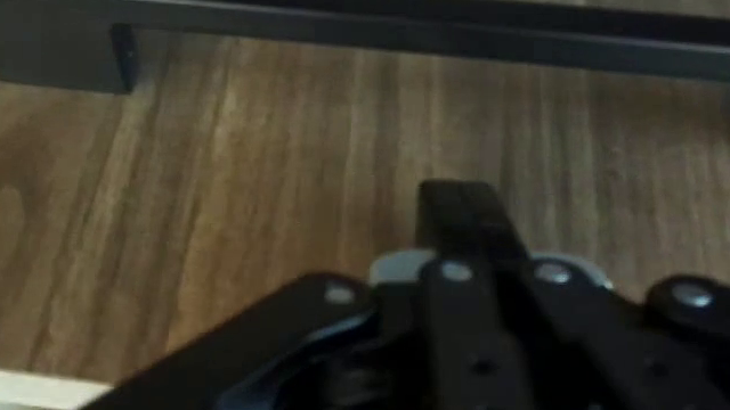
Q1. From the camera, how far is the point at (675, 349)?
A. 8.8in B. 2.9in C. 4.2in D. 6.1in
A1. C

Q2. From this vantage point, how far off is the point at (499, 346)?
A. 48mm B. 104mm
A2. B

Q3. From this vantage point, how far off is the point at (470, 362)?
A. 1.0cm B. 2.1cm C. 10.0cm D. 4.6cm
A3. C

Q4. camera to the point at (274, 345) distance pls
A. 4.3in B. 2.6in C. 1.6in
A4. A

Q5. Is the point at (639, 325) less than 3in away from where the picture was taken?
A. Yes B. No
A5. B

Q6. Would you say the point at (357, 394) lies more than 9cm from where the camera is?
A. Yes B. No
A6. A

